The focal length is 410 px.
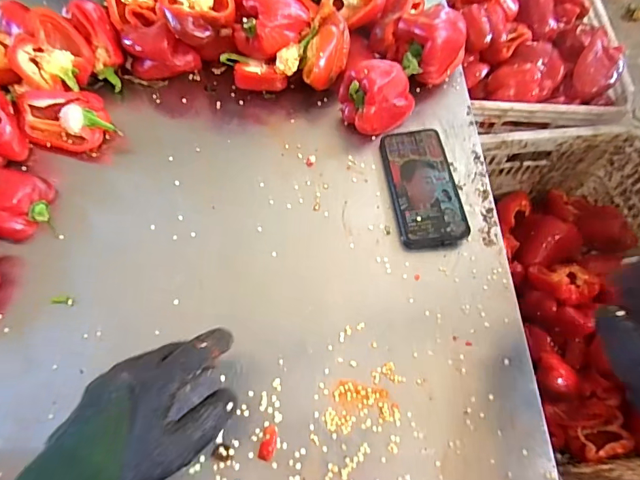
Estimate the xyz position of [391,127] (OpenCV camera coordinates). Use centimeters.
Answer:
(9.5, -14.9, 54.0)

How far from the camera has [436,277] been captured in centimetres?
45.9

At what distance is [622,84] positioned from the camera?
744 millimetres

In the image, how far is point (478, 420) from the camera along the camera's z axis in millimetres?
396

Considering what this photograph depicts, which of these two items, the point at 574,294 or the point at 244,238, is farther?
the point at 574,294

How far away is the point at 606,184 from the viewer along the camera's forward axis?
0.770 meters

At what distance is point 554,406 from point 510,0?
2.421 ft

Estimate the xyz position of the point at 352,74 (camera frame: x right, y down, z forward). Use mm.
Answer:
(40, -209, 510)

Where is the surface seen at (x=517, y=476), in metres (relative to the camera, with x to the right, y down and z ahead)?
(0.179, 0.214, 0.376)

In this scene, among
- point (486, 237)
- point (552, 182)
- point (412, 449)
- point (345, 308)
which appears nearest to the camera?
point (412, 449)

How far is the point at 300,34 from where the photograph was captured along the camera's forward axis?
545 mm

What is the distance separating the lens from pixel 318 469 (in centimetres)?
37.7

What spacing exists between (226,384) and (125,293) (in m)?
0.154

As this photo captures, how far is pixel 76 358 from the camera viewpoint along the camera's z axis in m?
0.414

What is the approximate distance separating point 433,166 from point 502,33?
0.408 metres

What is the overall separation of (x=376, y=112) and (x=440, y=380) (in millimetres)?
324

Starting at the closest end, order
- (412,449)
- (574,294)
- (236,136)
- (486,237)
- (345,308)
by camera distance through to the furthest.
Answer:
(412,449) < (345,308) < (486,237) < (236,136) < (574,294)

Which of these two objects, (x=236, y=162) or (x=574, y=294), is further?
(x=574, y=294)

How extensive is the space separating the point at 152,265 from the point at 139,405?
0.702 feet

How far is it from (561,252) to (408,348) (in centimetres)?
48.9

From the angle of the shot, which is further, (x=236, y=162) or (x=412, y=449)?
(x=236, y=162)

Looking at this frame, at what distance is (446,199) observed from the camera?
489 mm

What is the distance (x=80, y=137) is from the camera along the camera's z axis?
50.8 centimetres
